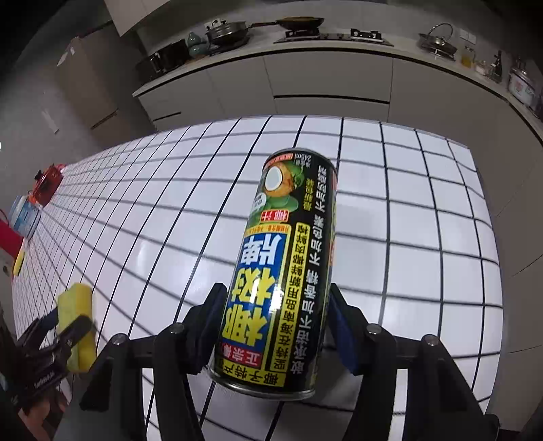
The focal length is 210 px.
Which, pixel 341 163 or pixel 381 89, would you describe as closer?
pixel 341 163

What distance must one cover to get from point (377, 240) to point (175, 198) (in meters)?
0.192

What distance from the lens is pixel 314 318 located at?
8.1cm

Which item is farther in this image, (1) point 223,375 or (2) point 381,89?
(2) point 381,89

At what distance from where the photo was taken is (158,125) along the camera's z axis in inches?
63.49

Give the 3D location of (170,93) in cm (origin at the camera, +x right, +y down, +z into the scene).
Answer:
(-84.0, -115.1, 126.1)

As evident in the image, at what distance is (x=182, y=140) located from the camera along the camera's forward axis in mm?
264

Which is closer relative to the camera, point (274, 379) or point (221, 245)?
point (274, 379)

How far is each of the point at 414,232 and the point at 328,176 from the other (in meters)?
0.083

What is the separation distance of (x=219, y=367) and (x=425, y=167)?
0.732ft

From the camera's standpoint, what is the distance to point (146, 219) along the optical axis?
7.68 inches

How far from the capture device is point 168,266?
0.521 ft

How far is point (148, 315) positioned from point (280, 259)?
13.1 cm

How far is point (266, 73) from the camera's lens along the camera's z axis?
1022mm

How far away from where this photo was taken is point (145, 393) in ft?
0.344

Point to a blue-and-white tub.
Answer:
(24,215)

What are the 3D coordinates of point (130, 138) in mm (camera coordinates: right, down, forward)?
(-1420, -957, 1552)

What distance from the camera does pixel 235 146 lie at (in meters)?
0.219
